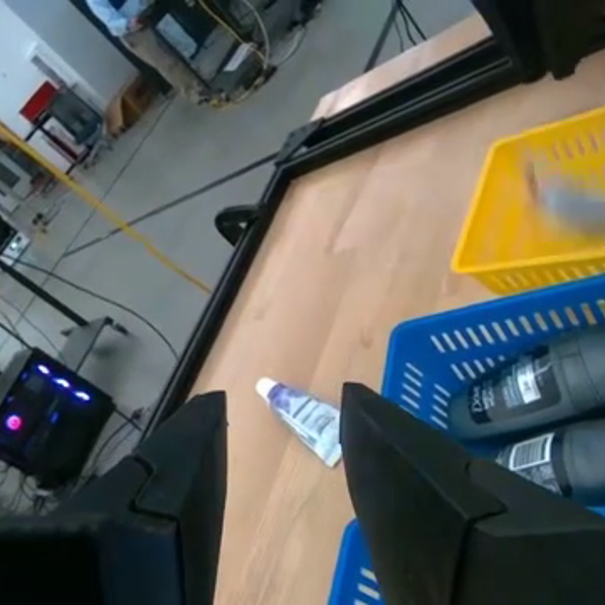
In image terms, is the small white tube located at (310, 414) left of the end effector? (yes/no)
No.
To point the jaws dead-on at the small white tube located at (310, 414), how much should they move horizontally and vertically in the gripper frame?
0.05 meters to the right, then 0.15 meters down.
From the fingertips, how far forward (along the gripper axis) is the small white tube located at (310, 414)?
Approximately 0.24 meters.
